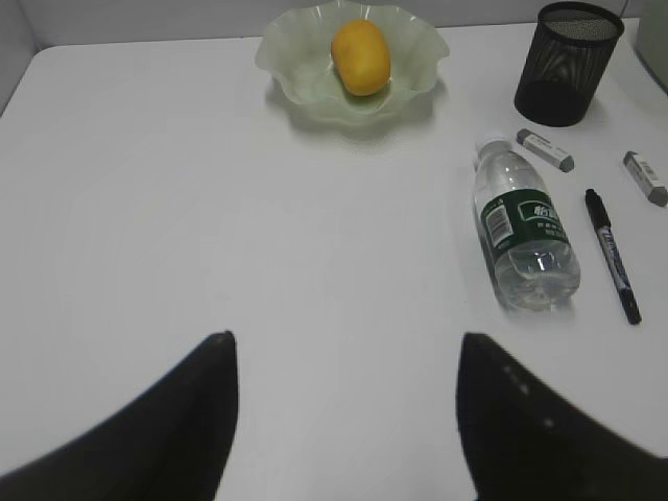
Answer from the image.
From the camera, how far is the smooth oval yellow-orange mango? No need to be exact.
562 millimeters
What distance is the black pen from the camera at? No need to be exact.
468 millimeters
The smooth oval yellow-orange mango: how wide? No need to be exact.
60 millimeters
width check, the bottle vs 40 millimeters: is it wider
yes
